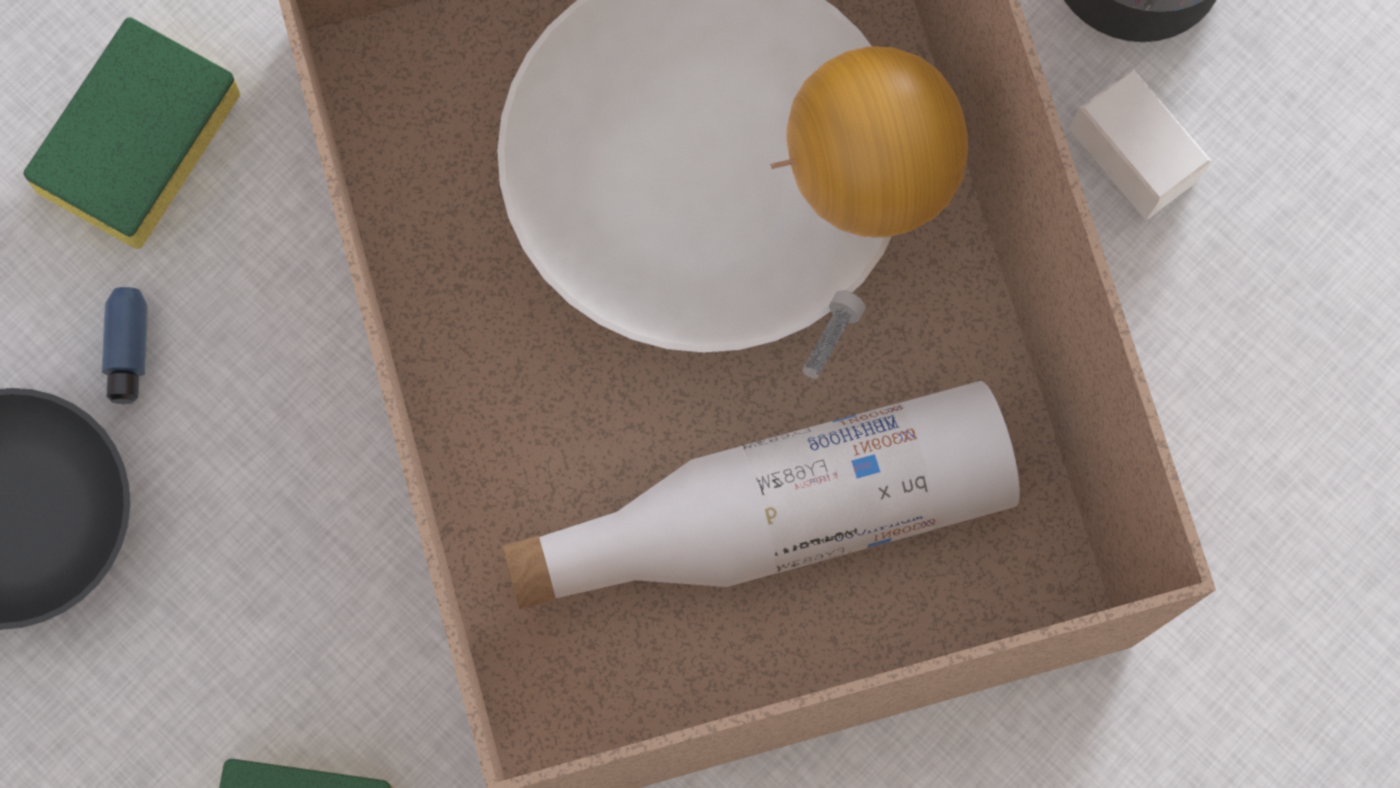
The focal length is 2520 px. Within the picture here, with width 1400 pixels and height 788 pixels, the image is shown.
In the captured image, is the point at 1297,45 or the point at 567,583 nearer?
the point at 567,583

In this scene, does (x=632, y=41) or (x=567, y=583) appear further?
(x=632, y=41)

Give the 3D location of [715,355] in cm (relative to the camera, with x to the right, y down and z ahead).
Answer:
(0.7, -1.8, 119.6)

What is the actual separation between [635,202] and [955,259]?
15.6 centimetres

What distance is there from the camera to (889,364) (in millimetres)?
1198

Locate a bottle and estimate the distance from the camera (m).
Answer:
(789,501), 1.120 m

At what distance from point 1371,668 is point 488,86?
0.502m

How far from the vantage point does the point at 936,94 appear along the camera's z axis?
1092mm

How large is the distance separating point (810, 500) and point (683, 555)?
0.062 metres

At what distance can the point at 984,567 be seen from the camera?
46.33 inches

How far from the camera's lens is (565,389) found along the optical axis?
1190mm

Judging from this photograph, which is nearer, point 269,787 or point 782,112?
point 269,787

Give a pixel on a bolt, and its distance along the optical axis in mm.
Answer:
(842, 314), 1131 mm

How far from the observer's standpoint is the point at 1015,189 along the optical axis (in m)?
1.141

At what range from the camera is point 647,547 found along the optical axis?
1125mm

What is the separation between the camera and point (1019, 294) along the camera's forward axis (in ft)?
3.895

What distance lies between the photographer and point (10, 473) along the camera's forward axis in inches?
46.11

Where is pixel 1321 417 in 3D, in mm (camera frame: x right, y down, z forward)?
(296, 11, 1202)

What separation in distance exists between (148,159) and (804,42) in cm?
31.4
